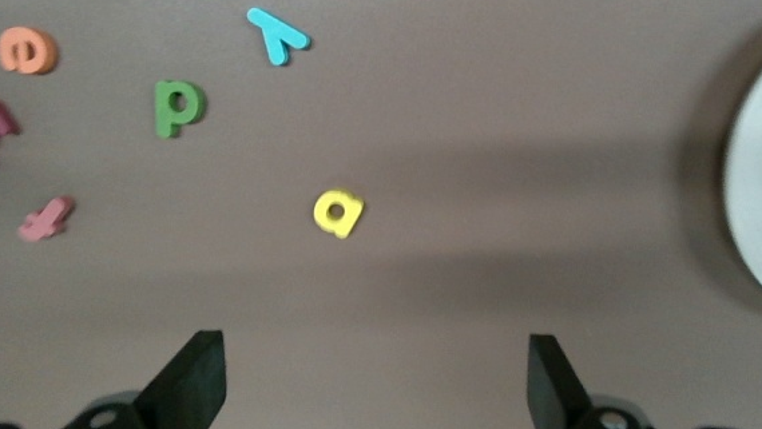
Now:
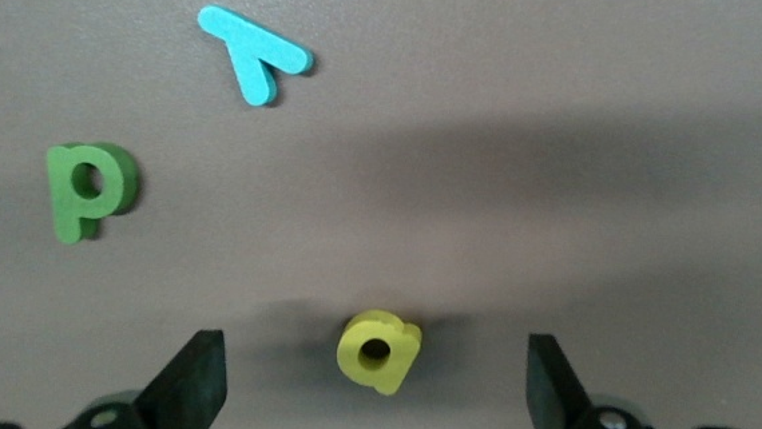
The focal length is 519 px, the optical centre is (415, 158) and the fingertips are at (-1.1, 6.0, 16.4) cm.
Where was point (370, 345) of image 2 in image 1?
[333, 207]
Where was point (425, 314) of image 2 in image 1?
[366, 193]
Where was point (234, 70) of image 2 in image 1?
[265, 44]
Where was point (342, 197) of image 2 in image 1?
[322, 120]
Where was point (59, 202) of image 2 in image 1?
[160, 113]
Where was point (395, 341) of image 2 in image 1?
[347, 205]
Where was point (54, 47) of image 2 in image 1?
[161, 25]
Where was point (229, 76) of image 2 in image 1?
[261, 48]
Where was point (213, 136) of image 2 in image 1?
[249, 82]
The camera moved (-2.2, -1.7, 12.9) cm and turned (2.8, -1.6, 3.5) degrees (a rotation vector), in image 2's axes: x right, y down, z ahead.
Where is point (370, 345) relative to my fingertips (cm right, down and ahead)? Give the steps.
In image 1: (333, 207)
Lens distortion: small
With the camera's turn undone = (333, 207) rotated by (-2.8, 1.6, -3.5) degrees = (351, 237)
Disparity in y = 237 - 345 = -108 px
Pixels from centre = 237 - 158 = 79 px
Depth = (focal length * move down - pixels from centre * move ahead) / disparity = (519 * (-1.7) - 79 * 12.9) / (-108) = (-882.3 - 1019.1) / (-108) = -1901.4 / (-108) = 17.6 cm
Right of the camera = (x - centre x) * depth / focal length = (370 - 415) * 17.6 / 519 = -1.5 cm
Down from the camera = (y - centre y) * depth / focal length = (345 - 158) * 17.6 / 519 = 6.3 cm
From the fingertips = (right, down, depth) - fingertips = (-1.5, 6.3, 17.6) - (-1.1, 6.0, 16.4) = (-0.4, 0.3, 1.2) cm
Between the fingers? maybe
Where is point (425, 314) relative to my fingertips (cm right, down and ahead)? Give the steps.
In image 1: (366, 193)
Lens distortion: small
With the camera's turn undone = (366, 193) rotated by (-2.8, 1.6, -3.5) degrees = (383, 221)
Disparity in y = 221 - 314 = -93 px
Pixels from centre = 221 - 158 = 63 px
Depth = (focal length * move down - pixels from centre * move ahead) / disparity = (519 * (-1.7) - 63 * 12.9) / (-93) = (-882.3 - 812.7) / (-93) = -1695 / (-93) = 18.2 cm
Right of the camera = (x - centre x) * depth / focal length = (425 - 415) * 18.2 / 519 = 0.4 cm
Down from the camera = (y - centre y) * depth / focal length = (314 - 158) * 18.2 / 519 = 5.5 cm
From the fingertips = (right, down, depth) - fingertips = (0.4, 5.5, 18.2) - (-1.1, 6.0, 16.4) = (1.5, -0.5, 1.8) cm
Between the fingers? no
